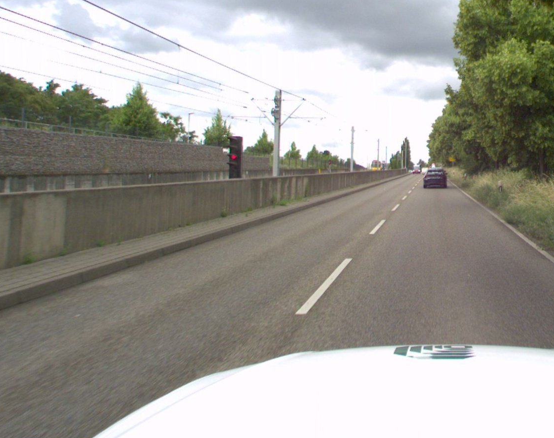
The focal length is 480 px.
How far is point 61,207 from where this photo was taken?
8.95 m

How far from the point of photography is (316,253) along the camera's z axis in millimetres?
8990

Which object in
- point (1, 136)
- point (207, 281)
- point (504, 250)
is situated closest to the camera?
point (207, 281)

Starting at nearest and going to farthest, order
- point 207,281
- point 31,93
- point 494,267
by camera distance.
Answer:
1. point 494,267
2. point 207,281
3. point 31,93

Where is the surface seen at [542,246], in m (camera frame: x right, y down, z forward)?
(4.82, 0.58, 7.96)

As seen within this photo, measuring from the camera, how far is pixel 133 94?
4283cm

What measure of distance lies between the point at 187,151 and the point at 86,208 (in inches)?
938

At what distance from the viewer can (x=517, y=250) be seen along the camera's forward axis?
8009mm

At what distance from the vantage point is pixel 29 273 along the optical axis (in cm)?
785

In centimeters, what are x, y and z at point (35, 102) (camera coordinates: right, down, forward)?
(-2480, -1293, 6206)

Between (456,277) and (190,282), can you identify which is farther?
(190,282)

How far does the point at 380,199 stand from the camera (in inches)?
910

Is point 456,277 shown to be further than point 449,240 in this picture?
No

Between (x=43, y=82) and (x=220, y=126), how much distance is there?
100ft

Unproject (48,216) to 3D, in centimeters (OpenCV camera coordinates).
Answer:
(-323, -11, 874)

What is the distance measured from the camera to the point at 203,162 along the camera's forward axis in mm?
34908

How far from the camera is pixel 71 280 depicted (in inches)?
304

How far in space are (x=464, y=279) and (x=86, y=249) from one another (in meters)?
6.44

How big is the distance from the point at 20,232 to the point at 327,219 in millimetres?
8196

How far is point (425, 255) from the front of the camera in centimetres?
810

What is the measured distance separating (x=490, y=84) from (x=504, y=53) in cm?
136

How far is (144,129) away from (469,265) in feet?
124
